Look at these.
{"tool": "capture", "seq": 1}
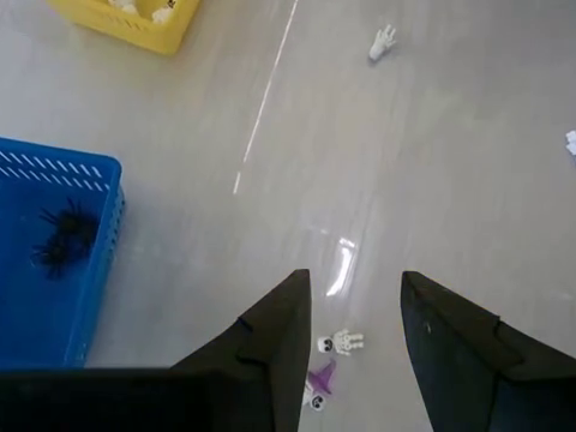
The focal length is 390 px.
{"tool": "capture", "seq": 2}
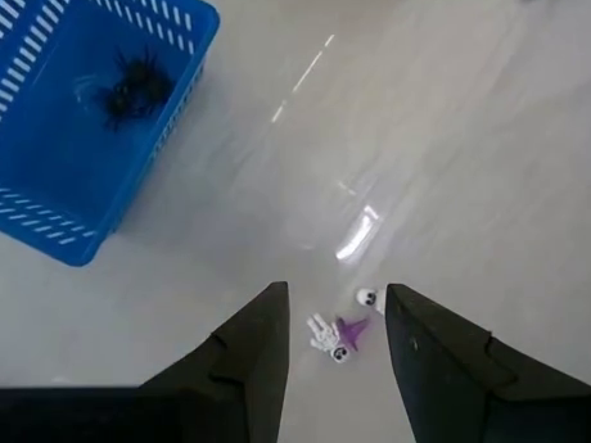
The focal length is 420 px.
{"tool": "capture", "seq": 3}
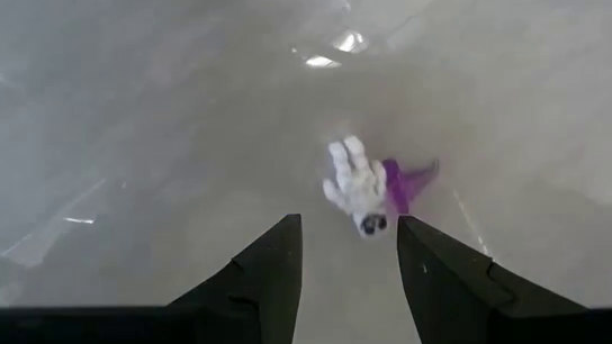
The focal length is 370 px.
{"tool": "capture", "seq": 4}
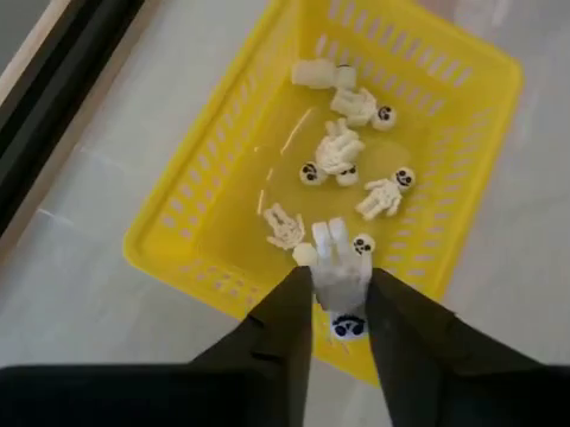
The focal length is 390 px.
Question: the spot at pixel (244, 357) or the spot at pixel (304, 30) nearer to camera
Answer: Looks like the spot at pixel (244, 357).

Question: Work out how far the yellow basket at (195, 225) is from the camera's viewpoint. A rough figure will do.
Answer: Its depth is about 180 mm.

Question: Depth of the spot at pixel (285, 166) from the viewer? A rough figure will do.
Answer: It's 199 mm away.

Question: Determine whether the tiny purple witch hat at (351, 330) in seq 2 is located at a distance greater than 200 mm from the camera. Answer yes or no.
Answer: Yes

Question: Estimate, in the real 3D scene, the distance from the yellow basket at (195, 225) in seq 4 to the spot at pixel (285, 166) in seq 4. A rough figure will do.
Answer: About 55 mm apart.

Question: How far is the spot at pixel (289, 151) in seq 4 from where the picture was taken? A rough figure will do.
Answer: 201 mm from the camera.

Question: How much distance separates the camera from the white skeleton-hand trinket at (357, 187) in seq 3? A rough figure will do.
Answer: About 115 mm from the camera.

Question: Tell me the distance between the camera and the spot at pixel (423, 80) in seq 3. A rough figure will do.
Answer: 115 mm or so.

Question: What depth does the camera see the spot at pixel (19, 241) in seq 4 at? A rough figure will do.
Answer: I'd estimate 188 mm.

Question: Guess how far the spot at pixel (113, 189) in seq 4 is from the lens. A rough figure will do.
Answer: Depth: 197 mm.

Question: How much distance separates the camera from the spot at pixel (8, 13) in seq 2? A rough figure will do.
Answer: Close to 228 mm.

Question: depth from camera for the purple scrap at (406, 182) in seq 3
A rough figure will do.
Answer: Around 128 mm.

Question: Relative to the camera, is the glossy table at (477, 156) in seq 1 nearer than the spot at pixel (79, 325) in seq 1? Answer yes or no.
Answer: No

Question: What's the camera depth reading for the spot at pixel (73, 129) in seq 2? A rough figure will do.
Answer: Depth: 263 mm.

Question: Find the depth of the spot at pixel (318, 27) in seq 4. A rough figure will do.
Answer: Roughly 193 mm.

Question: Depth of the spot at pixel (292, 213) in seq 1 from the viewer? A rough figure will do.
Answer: I'd say 312 mm.

